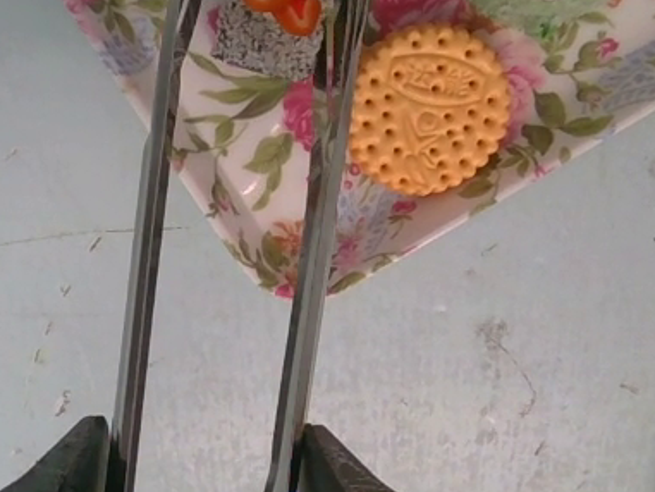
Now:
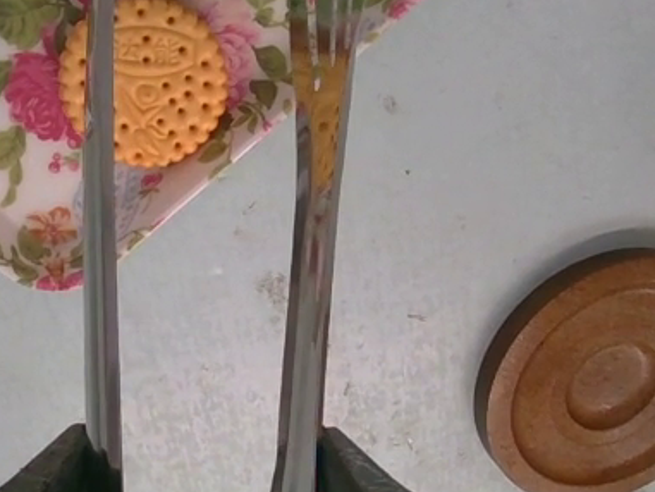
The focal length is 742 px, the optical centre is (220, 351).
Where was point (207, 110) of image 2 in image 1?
[481, 147]
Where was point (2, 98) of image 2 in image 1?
[280, 105]
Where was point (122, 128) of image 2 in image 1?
[395, 151]
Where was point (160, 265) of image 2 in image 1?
[387, 292]
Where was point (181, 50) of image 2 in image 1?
[471, 84]
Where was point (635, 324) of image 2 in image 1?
out of view
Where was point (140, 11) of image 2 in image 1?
[441, 40]
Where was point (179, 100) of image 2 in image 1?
[457, 133]
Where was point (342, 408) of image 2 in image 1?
[530, 468]
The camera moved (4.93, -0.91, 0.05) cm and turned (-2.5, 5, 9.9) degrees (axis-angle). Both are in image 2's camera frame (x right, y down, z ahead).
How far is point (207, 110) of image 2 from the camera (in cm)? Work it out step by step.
Same point in image 1: (481, 147)
Lens distortion: small
Corrected for the turn = (481, 147) rotated by (2.5, -5, -9.9) degrees = (373, 81)
Shift in x = 373 - 207 = 166 px
Pixels from centre = 373 - 220 = 153 px
Depth = (focal length * move right - pixels from centre * move ahead) / shift = (742 * 4.93 - 153 * 0.05) / 166 = (3658.06 - 7.65) / 166 = 3650.41 / 166 = 22.0 cm
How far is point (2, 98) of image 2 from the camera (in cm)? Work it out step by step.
Same point in image 1: (280, 105)
Lens distortion: small
Corrected for the turn = (280, 105) rotated by (2.5, -5, -9.9) degrees = (169, 68)
Shift in x = 169 - 2 = 167 px
Pixels from centre = 169 - 220 = -51 px
Depth = (focal length * move right - pixels from centre * move ahead) / shift = (742 * 4.93 - (-51) * 0.05) / 167 = (3658.06 - (-2.55)) / 167 = 3660.61 / 167 = 21.9 cm
